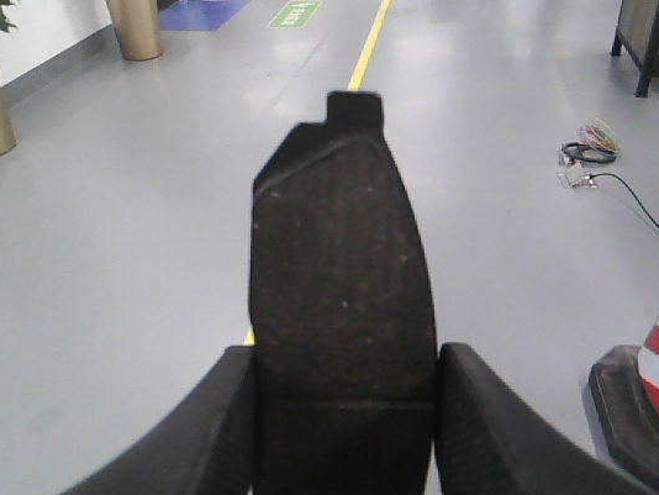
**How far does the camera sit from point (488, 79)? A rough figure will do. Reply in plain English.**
Point (488, 79) sits about 3.1 metres away.

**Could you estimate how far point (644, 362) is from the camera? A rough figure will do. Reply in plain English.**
Estimated at 1.3 metres.

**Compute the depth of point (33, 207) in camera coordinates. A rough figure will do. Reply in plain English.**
It's roughly 2.3 metres from the lens.

